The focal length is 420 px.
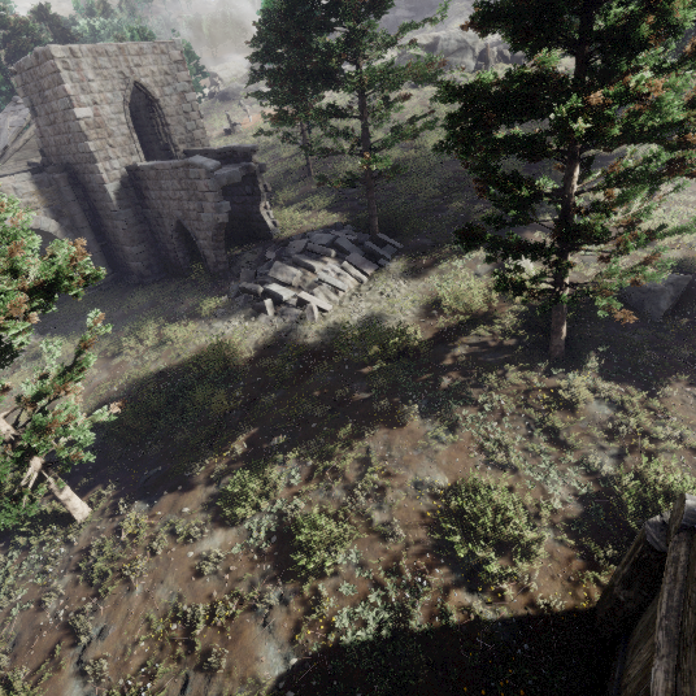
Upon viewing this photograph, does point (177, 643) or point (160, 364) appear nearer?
point (177, 643)

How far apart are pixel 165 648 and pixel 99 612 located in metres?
1.77

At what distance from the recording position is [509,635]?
655 centimetres

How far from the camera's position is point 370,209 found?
16.5m

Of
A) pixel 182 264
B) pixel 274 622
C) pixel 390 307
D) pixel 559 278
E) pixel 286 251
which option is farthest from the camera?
pixel 182 264

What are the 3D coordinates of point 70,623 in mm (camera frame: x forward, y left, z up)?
(8087, 5328, -5260)

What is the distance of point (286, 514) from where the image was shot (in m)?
8.75

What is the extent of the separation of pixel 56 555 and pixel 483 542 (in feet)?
30.2

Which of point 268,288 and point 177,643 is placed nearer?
point 177,643

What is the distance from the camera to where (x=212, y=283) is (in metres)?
17.9

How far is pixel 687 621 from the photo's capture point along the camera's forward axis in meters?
3.56

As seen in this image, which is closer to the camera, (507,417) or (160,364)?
(507,417)

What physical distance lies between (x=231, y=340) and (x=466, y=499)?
9110 millimetres

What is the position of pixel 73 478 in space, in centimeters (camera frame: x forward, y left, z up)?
(1142, 758, -356)

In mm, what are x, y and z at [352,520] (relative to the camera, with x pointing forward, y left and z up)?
(8170, -67, -3279)

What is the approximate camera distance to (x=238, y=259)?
61.4ft

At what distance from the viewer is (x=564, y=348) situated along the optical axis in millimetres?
10182

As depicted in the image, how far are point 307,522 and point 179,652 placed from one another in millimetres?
2955

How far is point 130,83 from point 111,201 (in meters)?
5.12

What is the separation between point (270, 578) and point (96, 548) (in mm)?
4371

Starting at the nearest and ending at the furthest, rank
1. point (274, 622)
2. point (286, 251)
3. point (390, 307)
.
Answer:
point (274, 622) < point (390, 307) < point (286, 251)

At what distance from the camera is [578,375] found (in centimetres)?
986

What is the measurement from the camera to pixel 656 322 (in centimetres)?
1112
